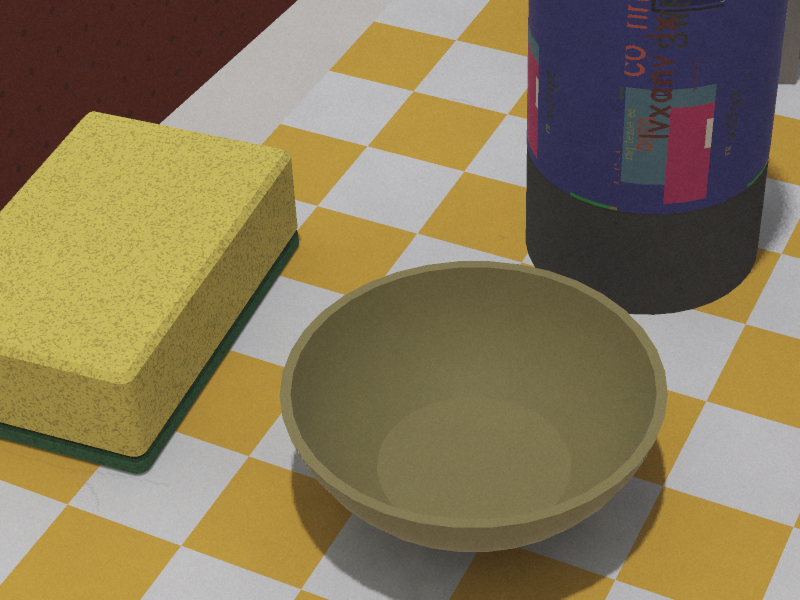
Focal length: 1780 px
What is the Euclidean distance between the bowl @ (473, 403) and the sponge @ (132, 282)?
4.2 in.
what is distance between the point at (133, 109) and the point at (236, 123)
21.4 in.
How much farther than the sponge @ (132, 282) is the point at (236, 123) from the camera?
5.0 in.
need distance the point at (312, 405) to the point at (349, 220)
4.6 in.
